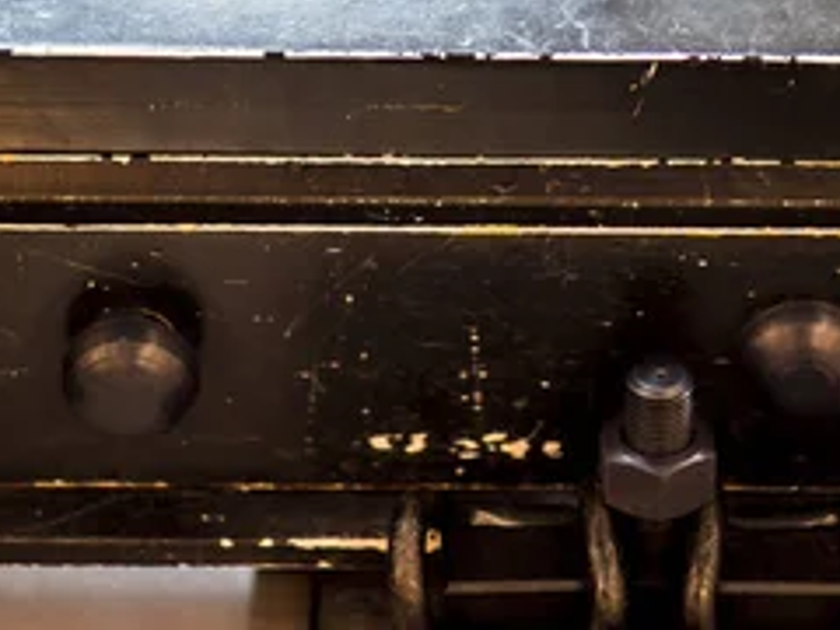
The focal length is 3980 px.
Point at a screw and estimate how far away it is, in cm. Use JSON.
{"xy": [131, 372], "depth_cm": 70.8}
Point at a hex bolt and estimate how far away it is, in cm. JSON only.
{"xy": [656, 449], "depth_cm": 70.8}
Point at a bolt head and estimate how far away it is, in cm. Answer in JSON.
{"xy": [810, 358], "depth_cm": 71.3}
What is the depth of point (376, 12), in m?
0.706
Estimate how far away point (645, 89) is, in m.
0.700
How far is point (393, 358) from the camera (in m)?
0.725
